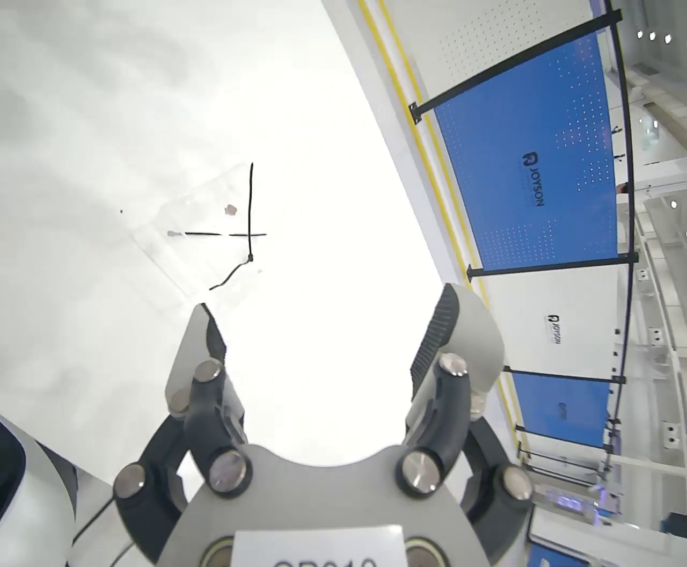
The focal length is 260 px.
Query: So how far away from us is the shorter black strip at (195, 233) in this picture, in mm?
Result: 258 mm
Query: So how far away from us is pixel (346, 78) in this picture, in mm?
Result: 431 mm
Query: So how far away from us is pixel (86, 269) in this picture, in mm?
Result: 196 mm
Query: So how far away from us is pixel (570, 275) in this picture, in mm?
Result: 2082 mm
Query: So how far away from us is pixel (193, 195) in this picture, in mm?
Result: 259 mm
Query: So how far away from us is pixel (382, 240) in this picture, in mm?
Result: 479 mm
